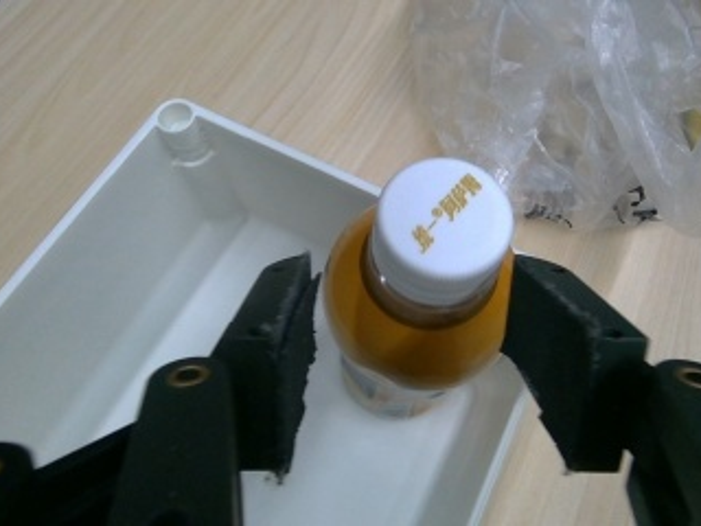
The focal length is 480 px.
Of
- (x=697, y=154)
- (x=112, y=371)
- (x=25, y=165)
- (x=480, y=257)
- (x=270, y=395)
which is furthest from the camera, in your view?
(x=25, y=165)

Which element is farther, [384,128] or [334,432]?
[384,128]

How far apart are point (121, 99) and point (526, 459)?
0.336 meters

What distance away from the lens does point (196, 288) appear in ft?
0.903

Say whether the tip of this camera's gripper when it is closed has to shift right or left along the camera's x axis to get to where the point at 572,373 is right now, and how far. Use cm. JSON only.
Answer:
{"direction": "right", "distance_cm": 2.2}

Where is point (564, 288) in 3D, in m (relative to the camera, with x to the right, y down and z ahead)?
(0.039, 0.005, 0.085)

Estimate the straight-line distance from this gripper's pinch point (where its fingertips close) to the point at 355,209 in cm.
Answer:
11.2

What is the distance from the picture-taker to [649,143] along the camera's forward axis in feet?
0.764

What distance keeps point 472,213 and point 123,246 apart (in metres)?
0.192

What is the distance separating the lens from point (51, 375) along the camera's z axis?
230 mm

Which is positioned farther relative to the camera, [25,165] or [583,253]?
[25,165]

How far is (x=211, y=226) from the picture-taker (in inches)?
11.24

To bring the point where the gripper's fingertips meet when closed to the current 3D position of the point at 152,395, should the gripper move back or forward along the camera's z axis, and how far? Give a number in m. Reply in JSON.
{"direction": "back", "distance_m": 0.048}

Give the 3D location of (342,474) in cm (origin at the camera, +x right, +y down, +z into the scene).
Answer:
(-0.3, 10.5, 23.6)

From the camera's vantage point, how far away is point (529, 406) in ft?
0.801

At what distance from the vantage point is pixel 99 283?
0.762ft

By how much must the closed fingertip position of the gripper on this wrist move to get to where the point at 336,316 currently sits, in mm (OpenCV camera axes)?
(-18, 6, 8)

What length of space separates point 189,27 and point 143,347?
0.237m

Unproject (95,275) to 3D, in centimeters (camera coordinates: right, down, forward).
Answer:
(-12.0, 0.6, 22.8)

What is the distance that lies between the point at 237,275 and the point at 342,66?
166 mm

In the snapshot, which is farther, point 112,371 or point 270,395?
point 112,371

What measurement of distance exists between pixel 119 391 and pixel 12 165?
17.2 centimetres

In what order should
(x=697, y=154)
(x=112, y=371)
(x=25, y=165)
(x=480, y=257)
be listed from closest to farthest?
(x=480, y=257) → (x=697, y=154) → (x=112, y=371) → (x=25, y=165)

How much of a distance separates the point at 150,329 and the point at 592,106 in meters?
0.274

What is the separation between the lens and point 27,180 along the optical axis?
1.011ft

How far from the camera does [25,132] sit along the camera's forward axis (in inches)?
12.71

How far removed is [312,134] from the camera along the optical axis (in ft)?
1.028
